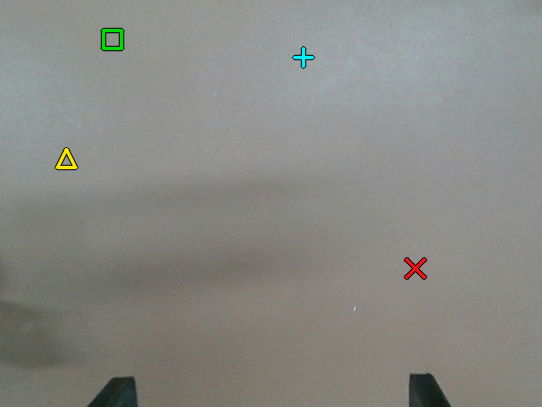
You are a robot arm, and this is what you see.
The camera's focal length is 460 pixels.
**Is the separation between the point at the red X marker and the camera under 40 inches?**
Yes

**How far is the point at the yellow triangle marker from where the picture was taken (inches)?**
25.1

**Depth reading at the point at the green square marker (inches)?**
23.7

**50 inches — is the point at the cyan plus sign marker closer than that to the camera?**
Yes

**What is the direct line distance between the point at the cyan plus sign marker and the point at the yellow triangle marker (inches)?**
13.4

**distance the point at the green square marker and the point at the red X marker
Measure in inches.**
19.5

